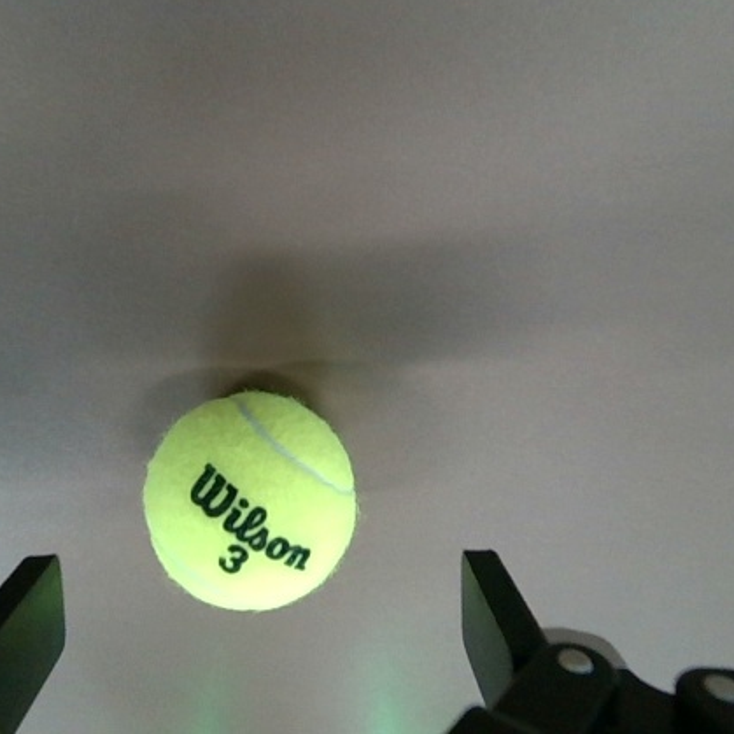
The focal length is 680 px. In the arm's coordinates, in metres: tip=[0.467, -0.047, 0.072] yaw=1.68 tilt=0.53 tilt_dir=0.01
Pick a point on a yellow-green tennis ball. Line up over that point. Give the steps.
Yellow-green tennis ball: pixel (251, 505)
Spot straight below the gripper: (277, 416)
Gap right in the image ≈ -0.006 m
Gap up in the image ≈ -0.011 m
Image right, in the arm's axes = (cos(yaw), sin(yaw)) = (cos(1.68), sin(1.68)) = (-0.109, 0.994)
Image up, in the arm's axes = (-sin(yaw), cos(yaw)) = (-0.994, -0.109)
Move = gap right · image right + gap up · image up = -0.006 · (-0.109, 0.994) + (-0.011) · (-0.994, -0.109) = (0.012, -0.005) m
New position = tip + move = (0.467, -0.047) + (0.012, -0.005) = (0.479, -0.052) m
Distance to move = √(0.012² + (-0.005)²) = 0.013 m
Lined up before the move (within 0.02 m)? 0.013 < 0.02, so yes
